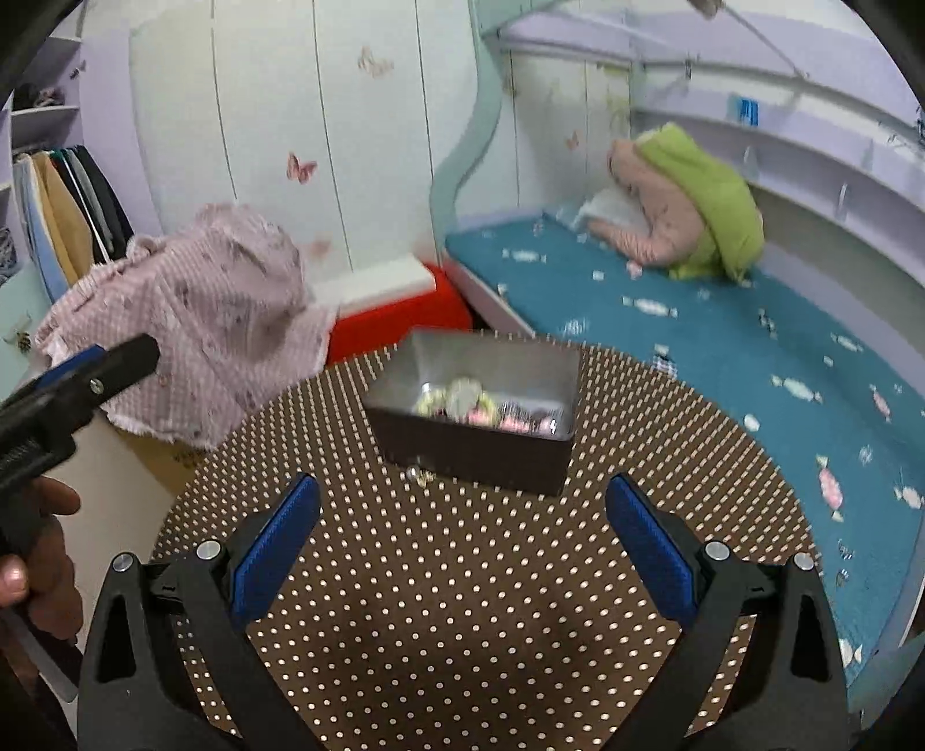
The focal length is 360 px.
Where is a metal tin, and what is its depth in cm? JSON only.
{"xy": [474, 427], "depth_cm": 21.3}
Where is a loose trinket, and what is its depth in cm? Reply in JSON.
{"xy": [418, 474], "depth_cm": 26.2}
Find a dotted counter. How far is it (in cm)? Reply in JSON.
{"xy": [462, 606], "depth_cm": 18.7}
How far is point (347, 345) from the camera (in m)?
1.226
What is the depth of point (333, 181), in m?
1.174
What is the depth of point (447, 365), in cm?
31.2
